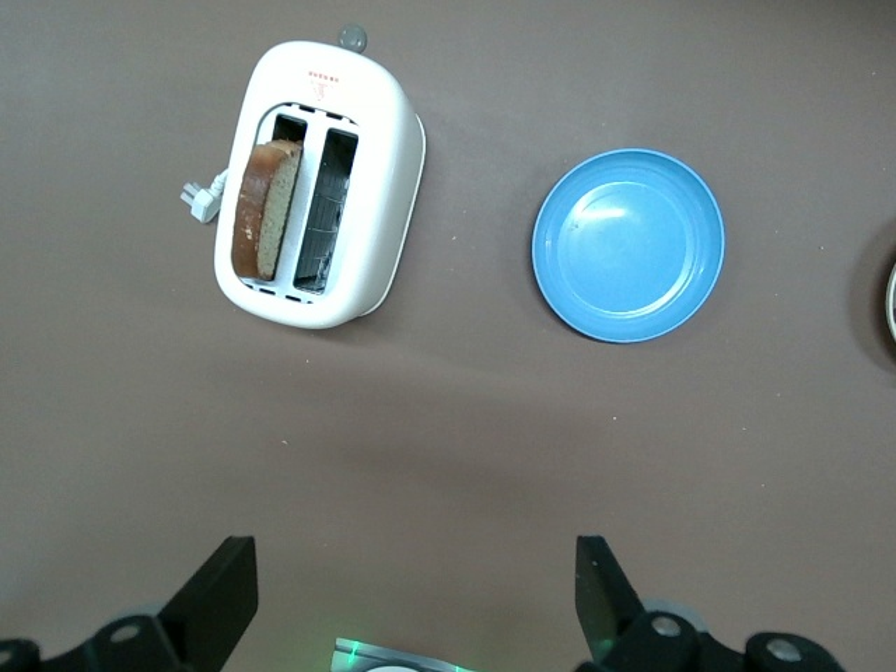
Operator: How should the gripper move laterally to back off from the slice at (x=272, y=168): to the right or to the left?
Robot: right
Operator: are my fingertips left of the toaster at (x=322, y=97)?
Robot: No.
